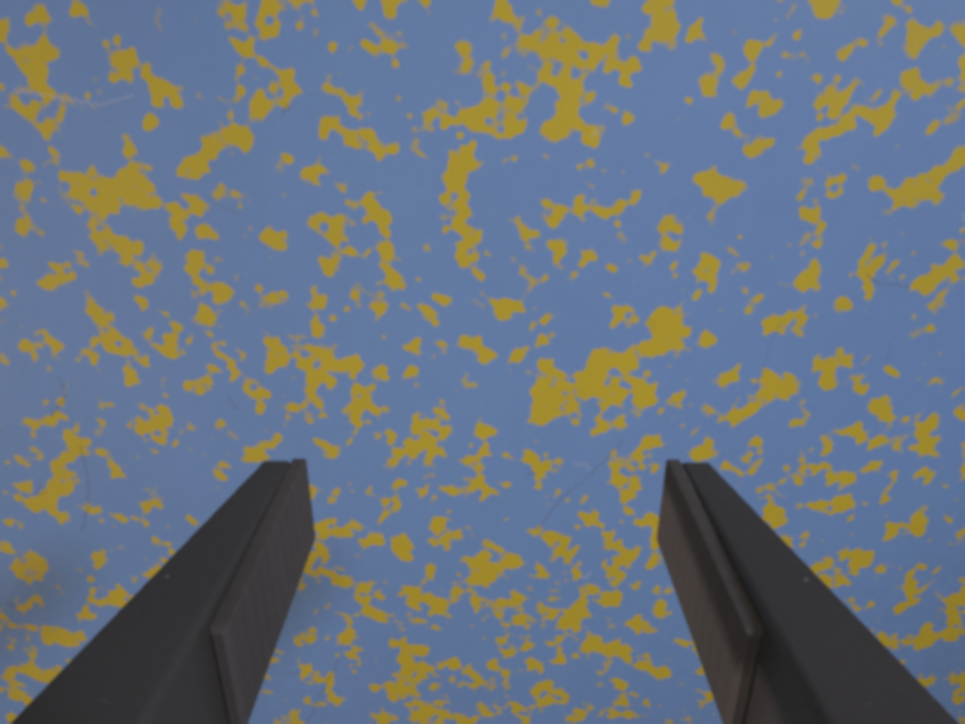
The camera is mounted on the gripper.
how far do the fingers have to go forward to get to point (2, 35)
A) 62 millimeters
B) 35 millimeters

A

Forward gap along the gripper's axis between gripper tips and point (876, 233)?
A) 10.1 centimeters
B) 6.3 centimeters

B

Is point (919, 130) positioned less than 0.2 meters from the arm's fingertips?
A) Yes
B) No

A

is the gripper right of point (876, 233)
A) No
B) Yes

A

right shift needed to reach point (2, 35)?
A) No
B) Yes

A

